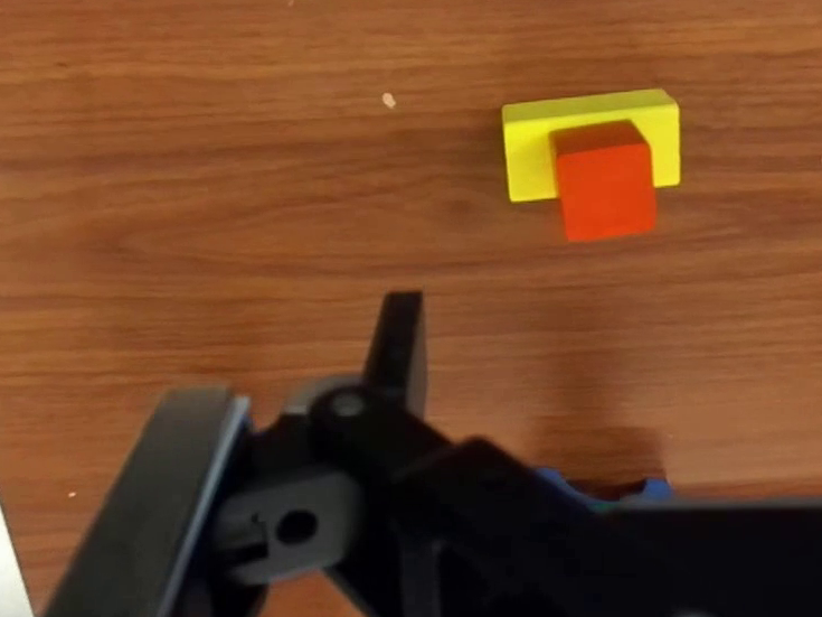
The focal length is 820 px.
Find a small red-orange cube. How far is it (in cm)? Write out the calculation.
Position in the image: (604, 151)
Endpoints: (557, 187), (652, 173)
Apparent span = sqrt((652 - 557)**2 + (187 - 173)**2) = 96 px
Physical span ~ 3.0 cm
Depth = focal length * physical span / apparent span = 820 * 3.0 / 96 = 25.6 cm
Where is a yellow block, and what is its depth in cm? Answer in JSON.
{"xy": [535, 118], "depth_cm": 29.1}
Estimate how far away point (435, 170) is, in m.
0.322
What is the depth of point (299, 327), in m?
0.346
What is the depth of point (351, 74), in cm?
30.7
